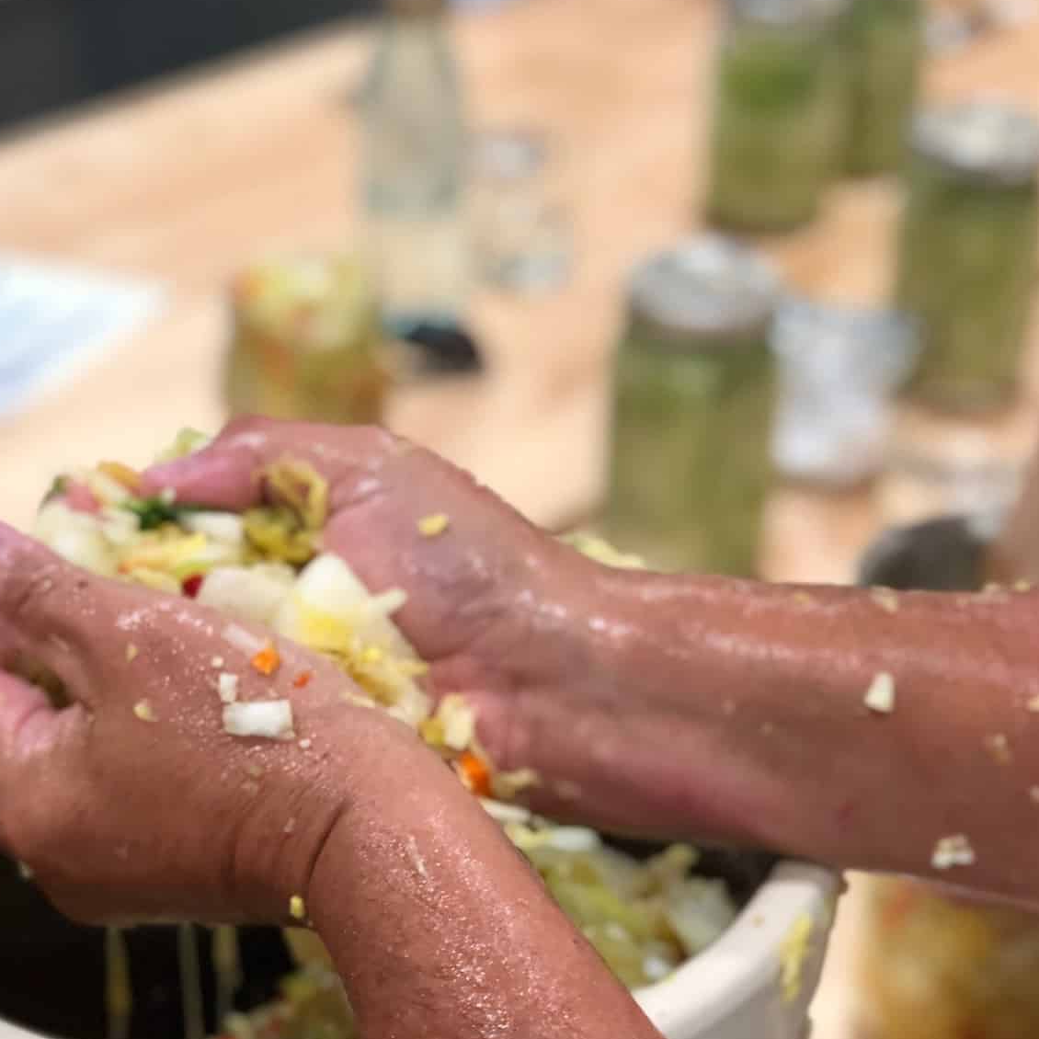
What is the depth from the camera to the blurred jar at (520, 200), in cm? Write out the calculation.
Edges: (509, 128), (526, 294)
Actual size parallel to the image plane ≈ 12.8 cm
Size in the image = √((526 - 509)² + (294 - 128)²) = 167 px
Focal length ≈ 1800 px
Depth = focal length × actual size / size in the image = 1800 × 12.8 / 167 = 138.0 cm
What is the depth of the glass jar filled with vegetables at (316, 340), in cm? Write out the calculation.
Edges: (305, 257), (305, 421)
Actual size parallel to the image plane ≈ 9.8 cm
Size in the image = 421 - 257 = 164 px
Depth = focal length × actual size / size in the image = 1800 × 9.8 / 164 = 107.6 cm
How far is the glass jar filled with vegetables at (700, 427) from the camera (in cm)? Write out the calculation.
Edges: (709, 236), (679, 570)
Actual size parallel to the image plane ≈ 19.3 cm
Size in the image = √((709 - 679)² + (570 - 236)²) = 335 px
Depth = focal length × actual size / size in the image = 1800 × 19.3 / 335 = 103.7 cm
